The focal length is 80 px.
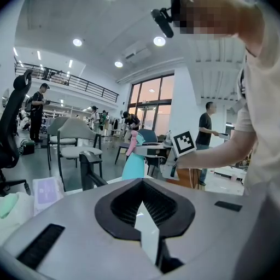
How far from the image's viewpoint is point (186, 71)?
9.963 ft

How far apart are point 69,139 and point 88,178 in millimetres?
1280

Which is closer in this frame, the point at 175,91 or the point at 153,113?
the point at 175,91

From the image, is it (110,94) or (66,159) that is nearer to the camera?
(66,159)

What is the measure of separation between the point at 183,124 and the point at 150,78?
384.4 centimetres

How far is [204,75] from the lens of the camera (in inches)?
59.65

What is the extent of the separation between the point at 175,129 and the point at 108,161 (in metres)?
3.04

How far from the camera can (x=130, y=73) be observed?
198.02 inches

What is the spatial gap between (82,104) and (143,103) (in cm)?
460.6

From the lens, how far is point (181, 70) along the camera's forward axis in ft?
10.39

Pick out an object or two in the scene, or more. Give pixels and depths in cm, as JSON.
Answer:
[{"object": "bottle", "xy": [134, 161], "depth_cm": 27.8}]

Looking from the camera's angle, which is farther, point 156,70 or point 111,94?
point 111,94

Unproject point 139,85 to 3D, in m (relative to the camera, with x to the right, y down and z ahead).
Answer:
(-0.018, -3.911, 5.311)

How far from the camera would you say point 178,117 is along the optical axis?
3.46m

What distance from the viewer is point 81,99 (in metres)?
4.39

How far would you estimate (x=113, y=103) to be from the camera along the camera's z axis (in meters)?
5.97

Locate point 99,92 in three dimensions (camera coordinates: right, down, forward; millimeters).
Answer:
(-2879, -3389, 5112)

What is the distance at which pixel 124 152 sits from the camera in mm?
2618
